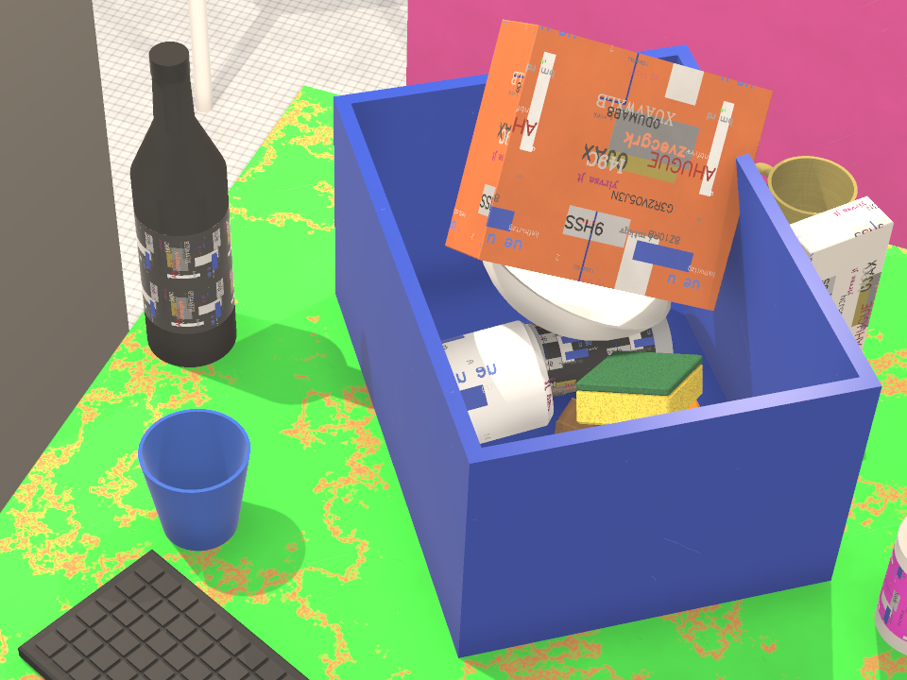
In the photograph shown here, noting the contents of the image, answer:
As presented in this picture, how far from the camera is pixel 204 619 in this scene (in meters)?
1.538

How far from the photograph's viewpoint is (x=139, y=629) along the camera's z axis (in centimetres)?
153.0

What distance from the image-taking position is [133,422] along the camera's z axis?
5.565 ft

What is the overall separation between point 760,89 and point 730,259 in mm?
142

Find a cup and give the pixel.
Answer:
[193, 465]

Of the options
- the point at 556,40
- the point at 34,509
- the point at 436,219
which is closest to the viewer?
the point at 556,40

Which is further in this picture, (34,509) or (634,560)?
(34,509)

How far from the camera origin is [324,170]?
192.4 centimetres

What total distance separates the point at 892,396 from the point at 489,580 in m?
0.449

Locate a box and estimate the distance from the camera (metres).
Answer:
(606, 166), 1.570 metres

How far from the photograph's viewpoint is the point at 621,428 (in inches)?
55.58

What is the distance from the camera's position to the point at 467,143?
1.711 m

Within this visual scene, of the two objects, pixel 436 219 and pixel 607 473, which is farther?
pixel 436 219

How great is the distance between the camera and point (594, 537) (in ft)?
4.861

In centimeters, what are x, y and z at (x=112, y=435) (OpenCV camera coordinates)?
(-27.7, 7.8, 168.5)

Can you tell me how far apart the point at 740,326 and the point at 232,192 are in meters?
0.506

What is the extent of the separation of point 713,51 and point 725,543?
799 millimetres

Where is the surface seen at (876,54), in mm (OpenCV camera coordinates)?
(431, -291, 2111)

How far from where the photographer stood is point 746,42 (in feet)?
7.088
